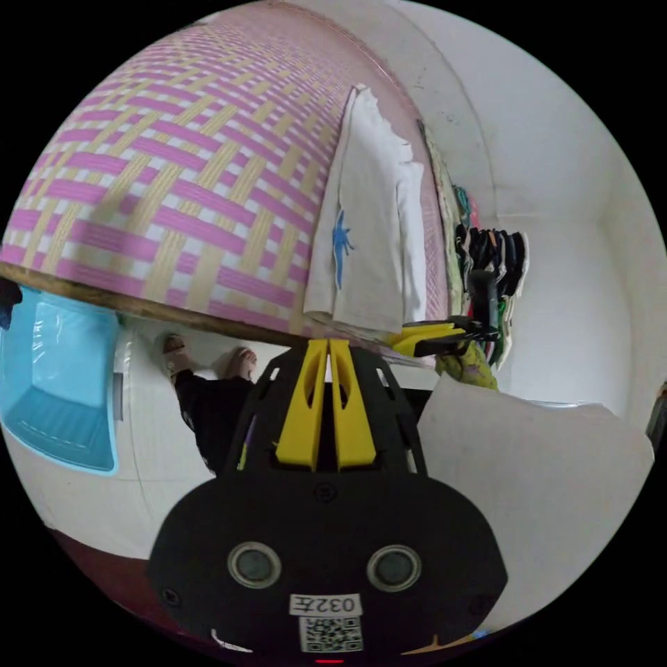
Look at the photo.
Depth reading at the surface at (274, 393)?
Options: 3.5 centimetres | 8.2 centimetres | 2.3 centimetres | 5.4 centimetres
8.2 centimetres
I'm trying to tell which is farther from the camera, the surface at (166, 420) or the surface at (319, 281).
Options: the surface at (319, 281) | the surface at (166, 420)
the surface at (166, 420)
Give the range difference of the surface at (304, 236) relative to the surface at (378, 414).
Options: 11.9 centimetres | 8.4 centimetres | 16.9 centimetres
8.4 centimetres
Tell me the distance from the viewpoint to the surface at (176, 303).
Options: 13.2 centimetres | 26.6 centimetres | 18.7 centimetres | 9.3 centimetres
9.3 centimetres
